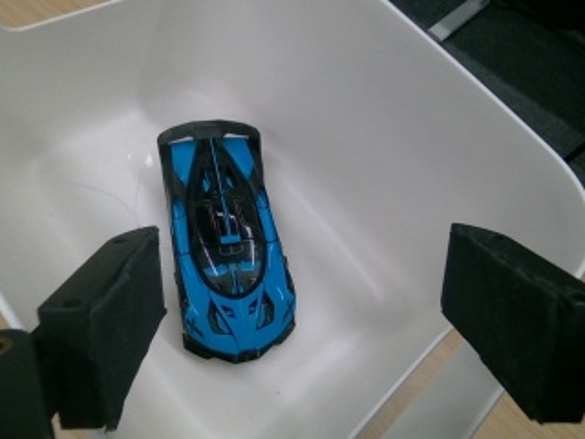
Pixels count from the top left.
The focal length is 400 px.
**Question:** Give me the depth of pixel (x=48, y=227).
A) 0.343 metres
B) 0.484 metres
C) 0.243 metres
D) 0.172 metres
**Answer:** C

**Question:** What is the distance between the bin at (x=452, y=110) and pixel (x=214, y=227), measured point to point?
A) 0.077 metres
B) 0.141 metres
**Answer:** B

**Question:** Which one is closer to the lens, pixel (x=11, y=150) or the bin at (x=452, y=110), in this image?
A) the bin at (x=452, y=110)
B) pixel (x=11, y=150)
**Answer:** A

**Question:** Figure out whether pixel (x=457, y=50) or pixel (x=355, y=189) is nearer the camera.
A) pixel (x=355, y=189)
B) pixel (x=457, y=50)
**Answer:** A

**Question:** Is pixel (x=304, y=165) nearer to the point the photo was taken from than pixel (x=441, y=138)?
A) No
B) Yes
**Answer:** A

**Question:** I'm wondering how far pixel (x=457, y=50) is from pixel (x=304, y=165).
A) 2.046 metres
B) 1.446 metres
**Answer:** B

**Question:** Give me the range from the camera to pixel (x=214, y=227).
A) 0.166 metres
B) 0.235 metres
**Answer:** B

